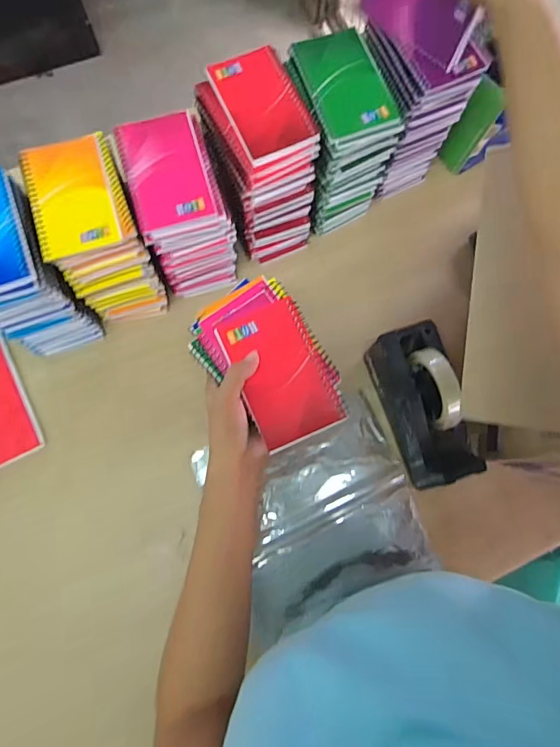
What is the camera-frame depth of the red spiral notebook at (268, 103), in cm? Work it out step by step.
Edges: (229, 60), (281, 156)
Actual span across the view ≈ 12.6 cm
Apparent span = √((281 - 229)² + (156 - 60)²) = 109 px
Focal length ≈ 440 px
Depth = focal length × actual span / apparent span = 440 × 12.6 / 109 = 50.9 cm
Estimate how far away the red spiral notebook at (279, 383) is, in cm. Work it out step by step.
Edges: (255, 308), (311, 435)
Actual span across the view ≈ 13.6 cm
Apparent span = √((311 - 255)² + (435 - 308)²) = 139 px
Depth = focal length × actual span / apparent span = 440 × 13.6 / 139 = 43.1 cm
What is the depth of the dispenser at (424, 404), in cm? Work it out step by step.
Edges: (393, 330), (449, 485)
Actual span across the view ≈ 21.3 cm
Apparent span = √((449 - 393)² + (485 - 330)²) = 165 px
Depth = focal length × actual span / apparent span = 440 × 21.3 / 165 = 56.8 cm
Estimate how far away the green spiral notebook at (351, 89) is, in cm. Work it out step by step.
Edges: (310, 39), (355, 144)
Actual span across the view ≈ 13.2 cm
Apparent span = √((355 - 310)² + (144 - 39)²) = 114 px
Depth = focal length × actual span / apparent span = 440 × 13.2 / 114 = 50.9 cm
